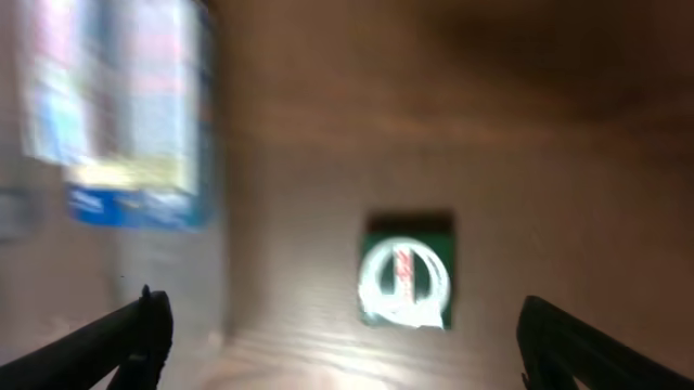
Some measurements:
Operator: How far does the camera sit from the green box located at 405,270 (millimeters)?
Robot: It's 232 millimeters away.
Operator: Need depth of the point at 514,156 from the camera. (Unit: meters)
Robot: Maybe 0.239 meters.
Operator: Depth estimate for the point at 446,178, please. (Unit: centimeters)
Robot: Close to 24.9 centimeters.
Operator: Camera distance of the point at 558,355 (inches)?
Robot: About 3.0 inches from the camera.
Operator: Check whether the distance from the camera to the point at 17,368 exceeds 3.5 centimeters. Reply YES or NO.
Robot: YES.
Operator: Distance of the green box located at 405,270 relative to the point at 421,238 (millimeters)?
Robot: I'd say 23 millimeters.
